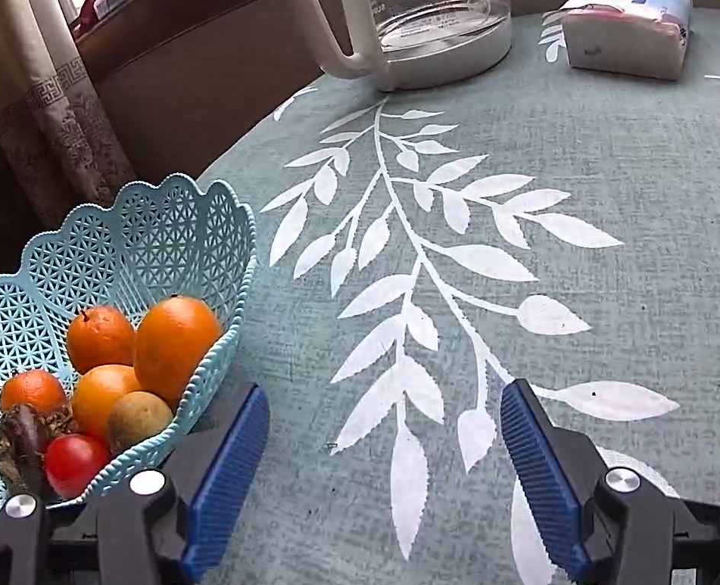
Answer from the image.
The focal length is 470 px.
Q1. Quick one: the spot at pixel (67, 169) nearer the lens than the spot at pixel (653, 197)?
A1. No.

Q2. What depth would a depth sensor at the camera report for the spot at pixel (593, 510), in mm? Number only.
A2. 70

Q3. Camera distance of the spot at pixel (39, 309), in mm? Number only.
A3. 253

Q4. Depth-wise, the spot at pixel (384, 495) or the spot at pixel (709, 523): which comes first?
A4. spot at pixel (709, 523)

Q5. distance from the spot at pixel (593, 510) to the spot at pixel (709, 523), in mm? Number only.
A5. 26

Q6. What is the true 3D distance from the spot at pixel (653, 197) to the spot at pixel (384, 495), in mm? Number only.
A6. 178

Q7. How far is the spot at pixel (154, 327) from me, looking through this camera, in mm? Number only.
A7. 163

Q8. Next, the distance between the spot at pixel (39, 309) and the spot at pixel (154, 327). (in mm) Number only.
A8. 161

